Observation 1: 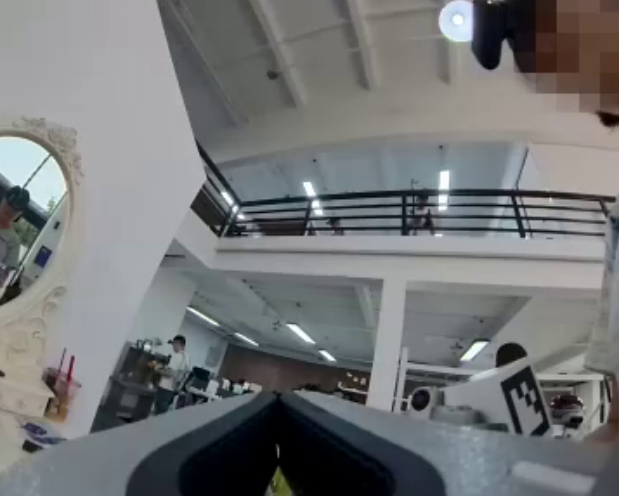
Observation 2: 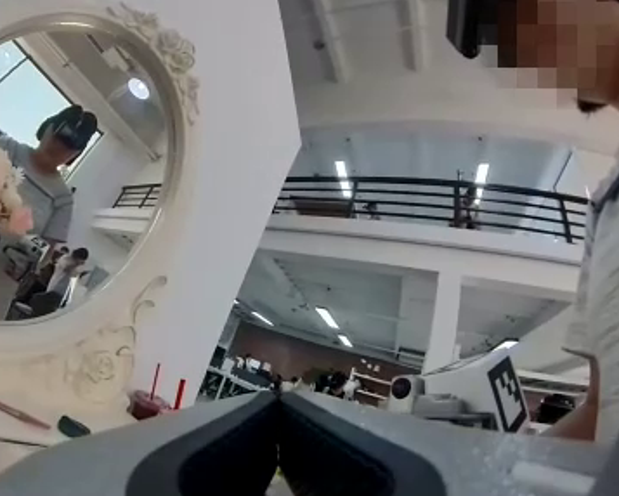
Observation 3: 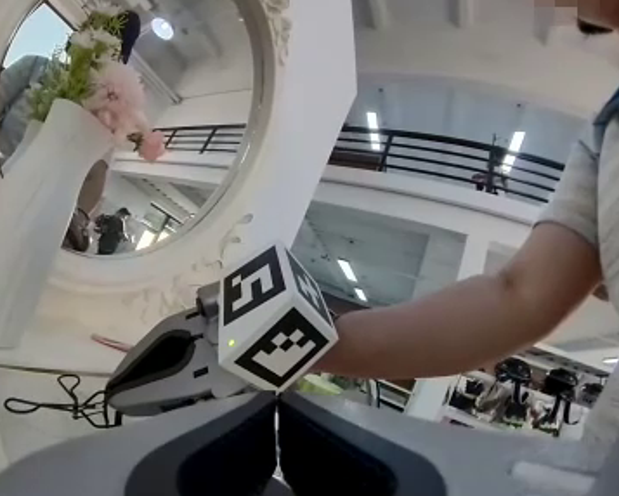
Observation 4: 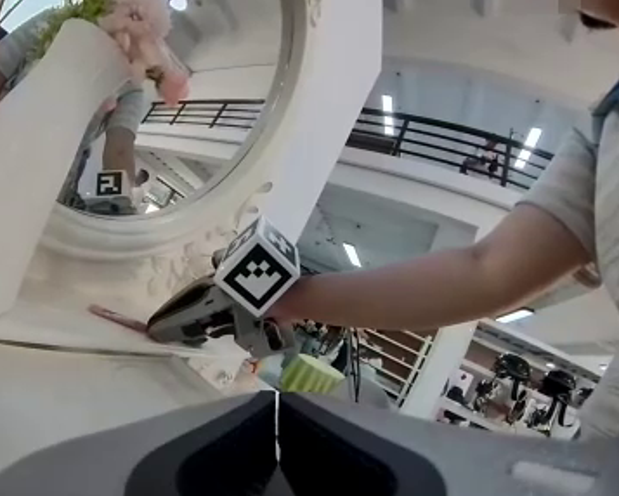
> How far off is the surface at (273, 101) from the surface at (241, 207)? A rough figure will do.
0.2 m
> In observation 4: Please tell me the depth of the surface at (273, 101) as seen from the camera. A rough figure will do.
0.5 m
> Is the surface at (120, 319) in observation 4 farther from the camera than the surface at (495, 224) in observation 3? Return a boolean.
false
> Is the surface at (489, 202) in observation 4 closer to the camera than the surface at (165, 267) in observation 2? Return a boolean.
false
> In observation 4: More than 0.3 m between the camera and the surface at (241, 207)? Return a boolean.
true
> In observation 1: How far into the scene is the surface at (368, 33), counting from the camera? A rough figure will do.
3.8 m
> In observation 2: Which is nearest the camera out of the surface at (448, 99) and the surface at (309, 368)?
the surface at (448, 99)
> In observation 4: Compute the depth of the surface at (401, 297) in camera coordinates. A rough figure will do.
0.3 m
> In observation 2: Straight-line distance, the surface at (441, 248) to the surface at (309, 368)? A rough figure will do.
3.9 m
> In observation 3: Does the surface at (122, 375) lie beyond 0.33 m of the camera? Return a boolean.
false
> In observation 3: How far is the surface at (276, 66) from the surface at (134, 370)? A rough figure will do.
0.6 m
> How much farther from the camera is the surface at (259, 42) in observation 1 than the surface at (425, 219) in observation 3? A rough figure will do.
1.4 m
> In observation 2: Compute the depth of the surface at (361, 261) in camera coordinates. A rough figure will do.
2.8 m
